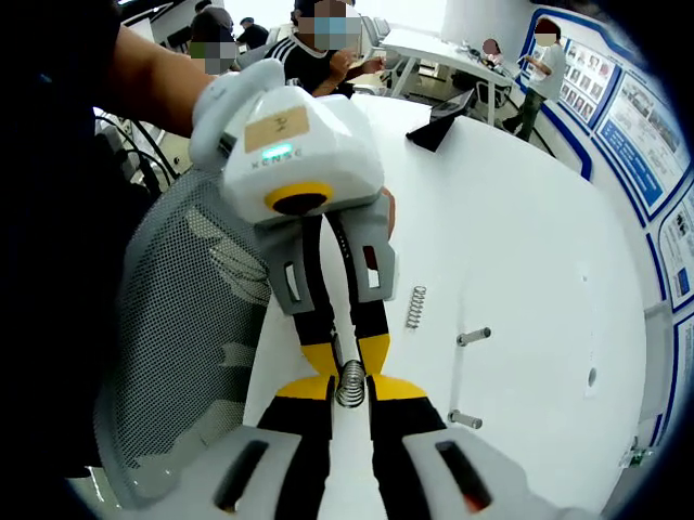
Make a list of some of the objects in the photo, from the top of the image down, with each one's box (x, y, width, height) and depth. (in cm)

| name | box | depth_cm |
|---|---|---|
| black folded object | [407, 90, 68, 62] | 41.2 |
| metal bolt | [457, 327, 34, 20] | 24.1 |
| metal bolt | [448, 410, 35, 19] | 20.2 |

